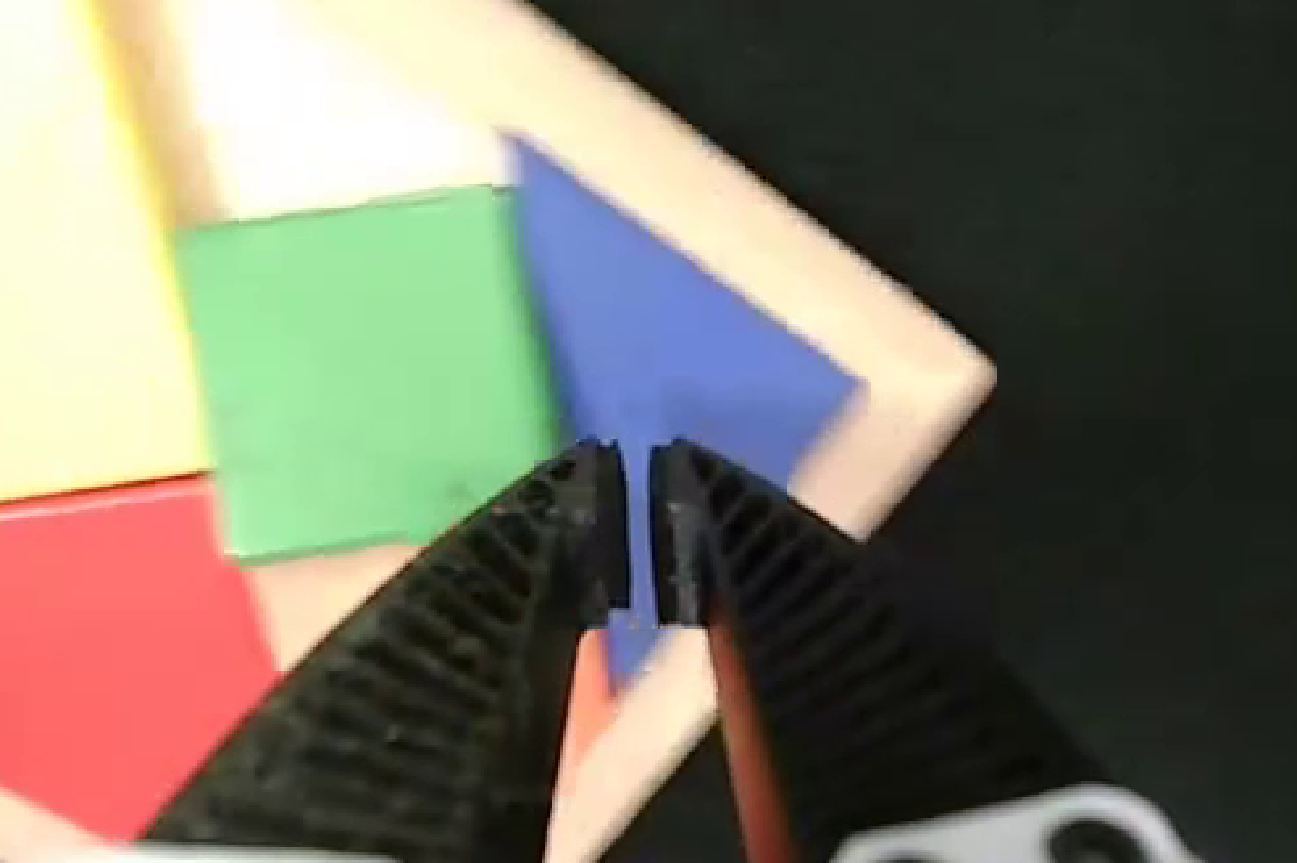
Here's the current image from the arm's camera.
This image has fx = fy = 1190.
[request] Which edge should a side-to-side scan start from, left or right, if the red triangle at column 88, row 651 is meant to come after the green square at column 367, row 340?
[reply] right
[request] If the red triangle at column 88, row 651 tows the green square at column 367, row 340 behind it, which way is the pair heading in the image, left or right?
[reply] left
